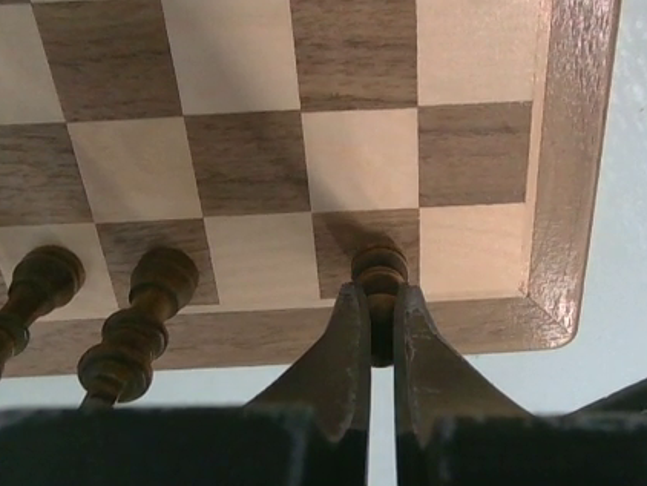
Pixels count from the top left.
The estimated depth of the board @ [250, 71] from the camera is 151 mm.
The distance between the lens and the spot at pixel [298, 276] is 180 mm.
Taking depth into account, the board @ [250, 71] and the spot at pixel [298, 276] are 62 mm apart.
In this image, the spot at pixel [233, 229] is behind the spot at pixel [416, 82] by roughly 24 mm.
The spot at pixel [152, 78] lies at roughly 153 mm from the camera.
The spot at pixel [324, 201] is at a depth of 168 mm.
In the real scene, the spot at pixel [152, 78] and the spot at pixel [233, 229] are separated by 46 mm, point to point.
